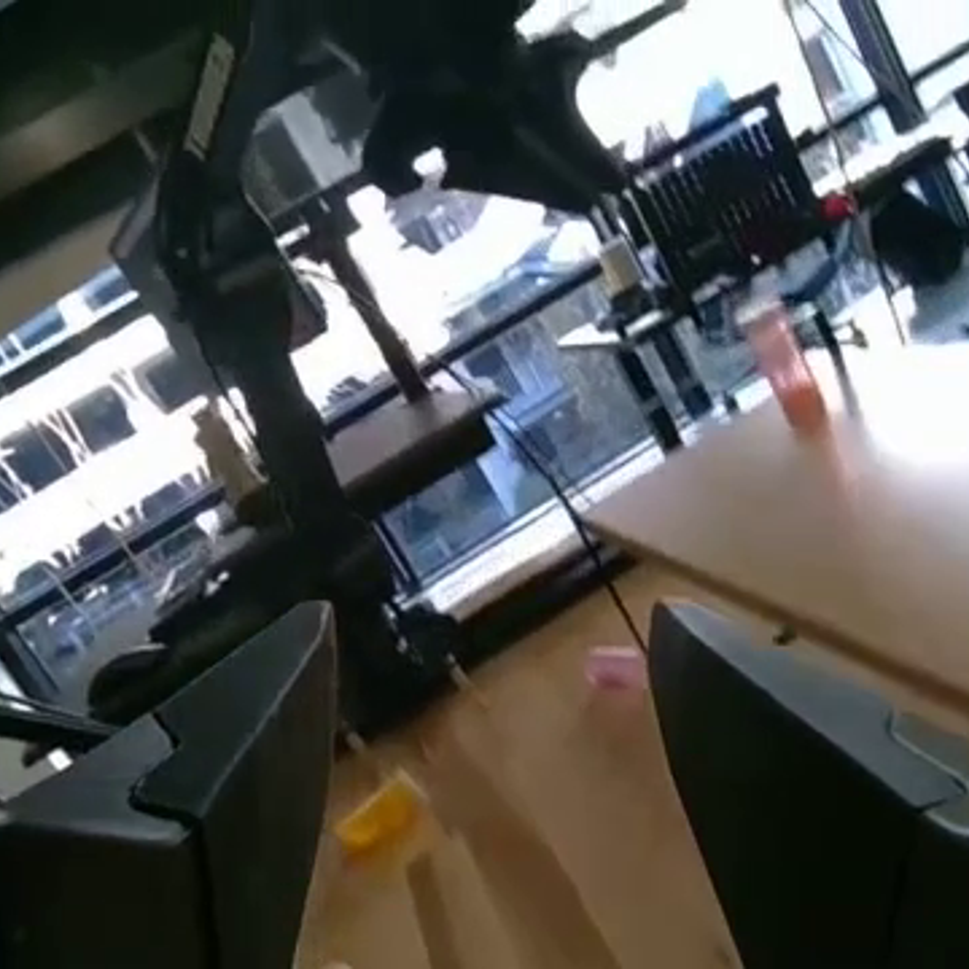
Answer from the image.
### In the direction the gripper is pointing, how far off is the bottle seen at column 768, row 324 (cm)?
38.3cm

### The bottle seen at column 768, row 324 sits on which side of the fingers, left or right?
right

